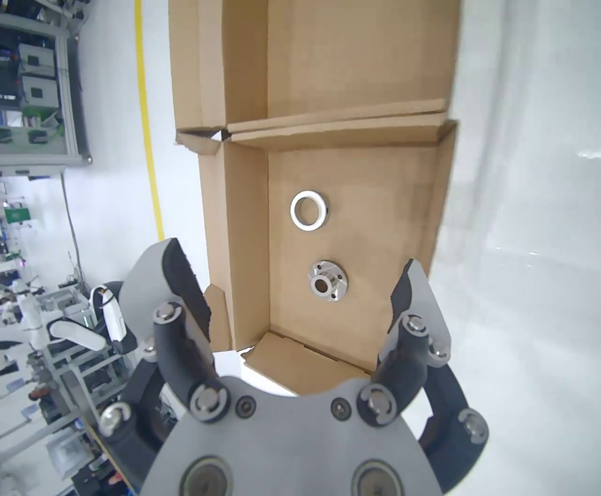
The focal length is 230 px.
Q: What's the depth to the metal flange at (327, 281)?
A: 27.9 cm
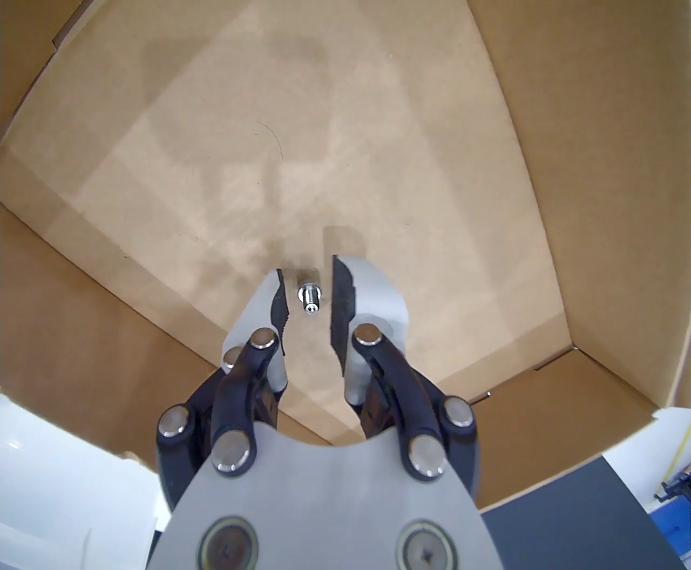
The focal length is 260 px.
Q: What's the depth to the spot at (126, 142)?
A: 10.1 cm
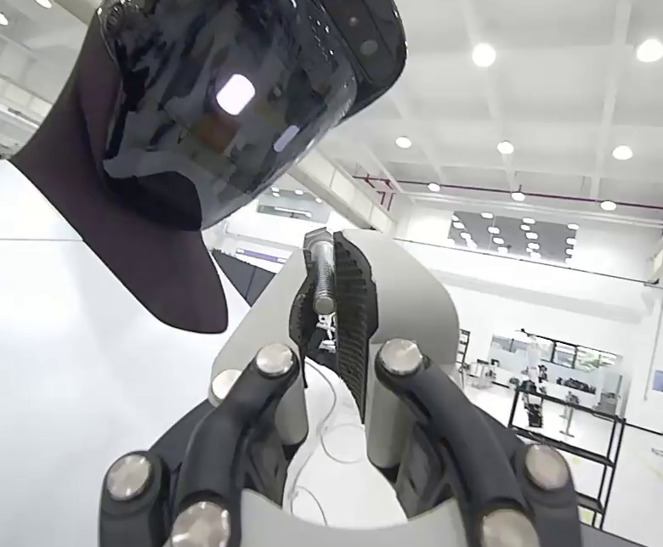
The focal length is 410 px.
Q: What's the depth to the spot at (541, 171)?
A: 581.8 cm
